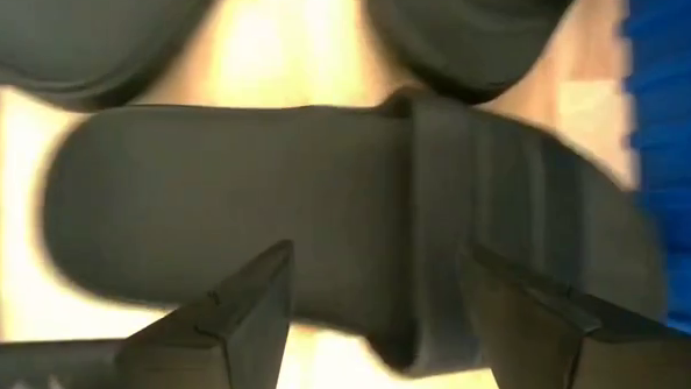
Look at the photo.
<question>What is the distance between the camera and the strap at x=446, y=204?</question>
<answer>About 5.9 inches</answer>
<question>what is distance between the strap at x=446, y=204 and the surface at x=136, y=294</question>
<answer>About 4.9 inches</answer>
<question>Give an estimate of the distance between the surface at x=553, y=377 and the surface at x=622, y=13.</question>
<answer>About 8.9 inches</answer>
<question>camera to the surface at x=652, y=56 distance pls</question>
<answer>About 7.5 inches</answer>
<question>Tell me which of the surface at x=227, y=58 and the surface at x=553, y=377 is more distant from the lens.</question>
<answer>The surface at x=227, y=58</answer>
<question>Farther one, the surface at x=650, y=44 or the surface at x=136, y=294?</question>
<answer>The surface at x=650, y=44</answer>
